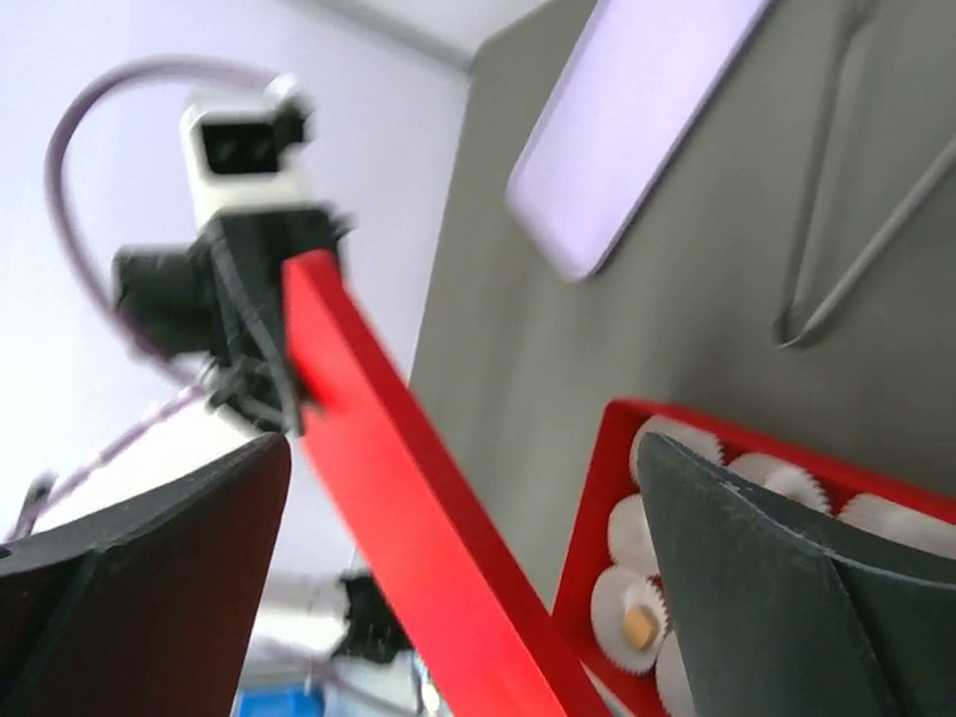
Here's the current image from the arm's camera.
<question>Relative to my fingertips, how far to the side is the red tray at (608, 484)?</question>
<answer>Taken left-right from the claw, the red tray is located 10.8 centimetres to the right.</answer>
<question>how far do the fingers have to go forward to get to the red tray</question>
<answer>Moving straight along its axis, the tool tip reaches the level of the red tray after 14.5 centimetres.</answer>
